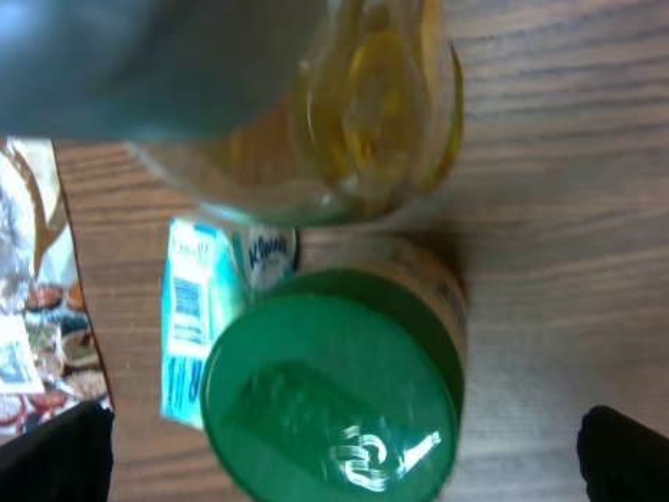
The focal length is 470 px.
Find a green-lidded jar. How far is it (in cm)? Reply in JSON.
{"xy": [334, 381], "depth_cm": 11.1}
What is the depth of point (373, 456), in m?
0.112
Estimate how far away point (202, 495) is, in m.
0.236
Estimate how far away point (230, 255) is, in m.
0.148
